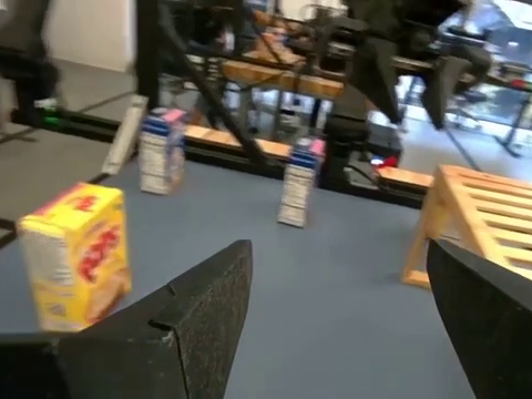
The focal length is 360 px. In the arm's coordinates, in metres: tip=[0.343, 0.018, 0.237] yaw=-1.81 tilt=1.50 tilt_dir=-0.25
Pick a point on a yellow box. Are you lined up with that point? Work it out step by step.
Yellow box: pixel (71, 233)
Going straight down, the gripper lands: below the picture
Offset right in the picture: about -0.177 m
Offset up in the picture: about 0.143 m
Picture right, in the arm's axes = (cos(yaw), sin(yaw)) = (cos(-1.81), sin(-1.81)) = (-0.237, -0.972)
Picture up, in the arm's axes = (-sin(yaw), cos(yaw)) = (0.972, -0.237)
Move = offset right * picture right + offset up * picture up = -0.177 * (-0.237, -0.972) + 0.143 * (0.972, -0.237) = (0.181, 0.138) m
New position = tip + move = (0.343, 0.018) + (0.181, 0.138) = (0.524, 0.156) m
Distance to move = sqrt(0.181^2 + 0.138^2) = 0.228 m
Lined up (within 0.02 m)? 0.228 >= 0.02, so no
